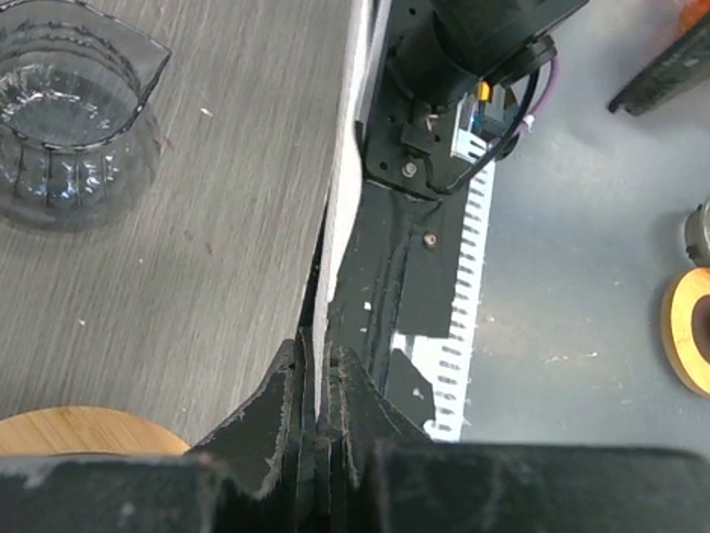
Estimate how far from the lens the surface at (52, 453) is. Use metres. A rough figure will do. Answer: 0.19 metres
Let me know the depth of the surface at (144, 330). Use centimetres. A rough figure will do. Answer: 35 centimetres
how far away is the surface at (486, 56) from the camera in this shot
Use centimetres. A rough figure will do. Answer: 36 centimetres
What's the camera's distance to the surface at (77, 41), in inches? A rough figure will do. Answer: 12 inches
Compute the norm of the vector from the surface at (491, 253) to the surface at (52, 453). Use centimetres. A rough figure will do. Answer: 36 centimetres
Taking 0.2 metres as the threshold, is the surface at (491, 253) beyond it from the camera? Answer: Yes
